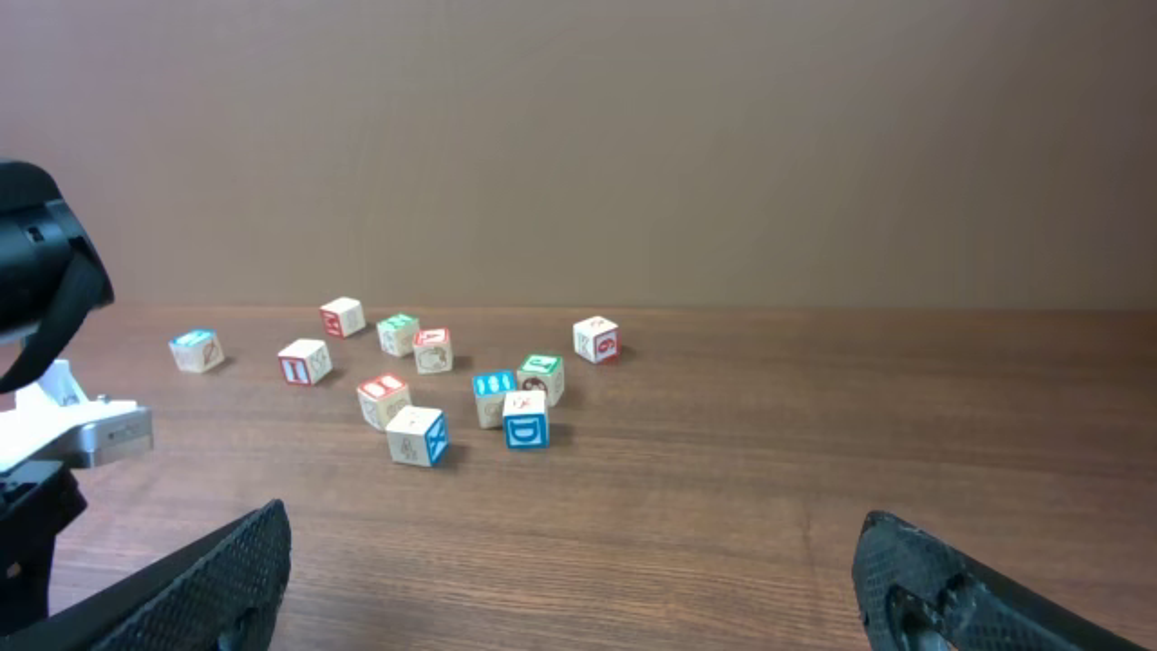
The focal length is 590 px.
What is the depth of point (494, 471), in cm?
39.7
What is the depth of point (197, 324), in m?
0.67
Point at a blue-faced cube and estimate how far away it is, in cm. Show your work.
Pixel: (496, 386)
Endpoints: (495, 371), (495, 427)
Span in pixels = 427 - 371 = 56 px
Actual span: about 4.2 cm
Depth = focal length * actual span / span in pixels = 590 * 4.2 / 56 = 44.2 cm
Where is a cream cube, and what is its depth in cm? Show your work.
Pixel: (308, 362)
Endpoints: (282, 370), (328, 355)
Span in pixels = sqrt((328 - 282)^2 + (370 - 355)^2) = 48 px
Actual span: about 4.1 cm
Depth = focal length * actual span / span in pixels = 590 * 4.1 / 48 = 50.4 cm
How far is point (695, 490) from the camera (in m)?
0.37
